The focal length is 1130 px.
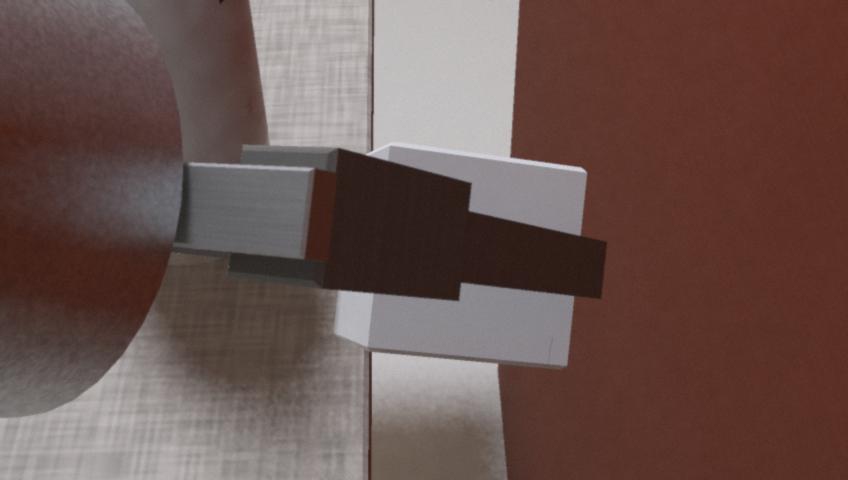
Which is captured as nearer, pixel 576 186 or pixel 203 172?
pixel 203 172

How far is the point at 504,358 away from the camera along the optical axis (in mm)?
268

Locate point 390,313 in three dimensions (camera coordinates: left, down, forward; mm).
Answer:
(8, 17, 261)

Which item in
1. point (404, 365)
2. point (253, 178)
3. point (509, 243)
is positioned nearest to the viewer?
point (253, 178)

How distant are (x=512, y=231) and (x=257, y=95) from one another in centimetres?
25.7

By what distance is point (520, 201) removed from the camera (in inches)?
10.59

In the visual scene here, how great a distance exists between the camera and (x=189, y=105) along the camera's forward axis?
1.399ft

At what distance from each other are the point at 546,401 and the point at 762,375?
0.518m

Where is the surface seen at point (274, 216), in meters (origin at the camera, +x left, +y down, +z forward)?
(0.020, -0.003, 0.153)

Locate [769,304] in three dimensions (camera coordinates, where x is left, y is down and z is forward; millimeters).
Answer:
(-92, 17, 300)

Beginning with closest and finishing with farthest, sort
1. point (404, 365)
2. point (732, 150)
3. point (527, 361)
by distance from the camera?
point (527, 361), point (732, 150), point (404, 365)

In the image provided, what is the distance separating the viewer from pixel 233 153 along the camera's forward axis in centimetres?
45.5

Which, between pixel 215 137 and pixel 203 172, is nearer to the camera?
pixel 203 172

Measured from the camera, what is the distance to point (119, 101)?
0.501 ft

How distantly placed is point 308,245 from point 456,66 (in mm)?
1571

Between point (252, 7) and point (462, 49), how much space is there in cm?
113.1

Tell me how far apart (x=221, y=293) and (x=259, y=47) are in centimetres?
17.2

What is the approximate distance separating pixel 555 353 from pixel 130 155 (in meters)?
0.143

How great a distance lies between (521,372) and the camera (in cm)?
100.6

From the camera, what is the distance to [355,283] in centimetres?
16.2

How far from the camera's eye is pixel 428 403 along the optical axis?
4.161ft

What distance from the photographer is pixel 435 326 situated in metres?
0.264
